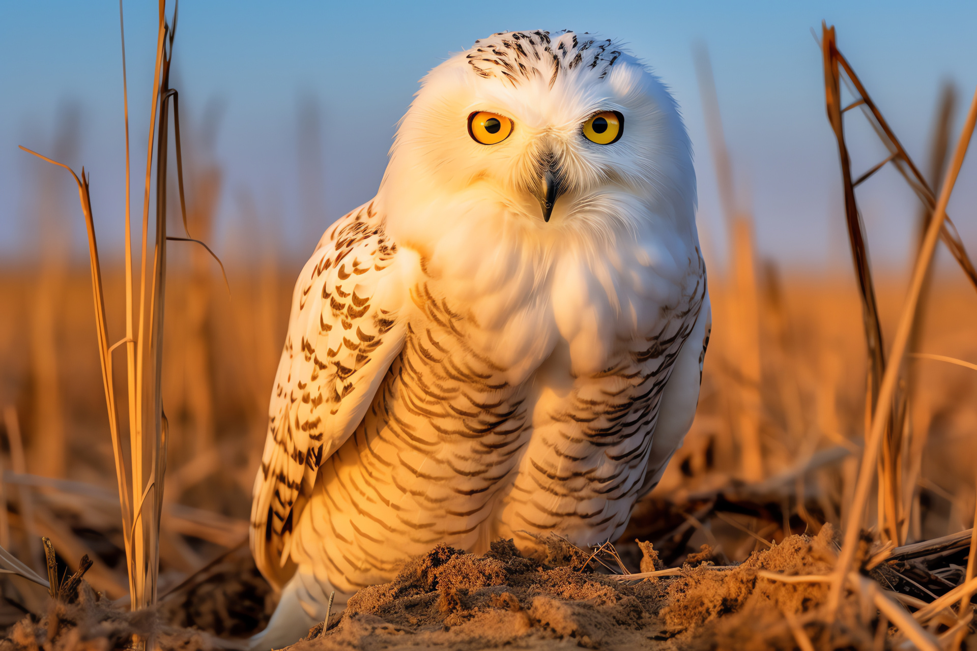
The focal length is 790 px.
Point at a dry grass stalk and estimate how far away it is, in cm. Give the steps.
Location: (865, 284)
Endpoints: (826, 26), (896, 538)
Span in the image = √((896 - 826)² + (538 - 26)²) = 517 px
Real span ≈ 35.0 cm
Depth = focal length × real span / span in the image = 790 × 35.0 / 517 = 53.5 cm
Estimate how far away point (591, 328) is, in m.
0.52
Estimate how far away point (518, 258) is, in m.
0.52
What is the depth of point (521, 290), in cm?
51.8
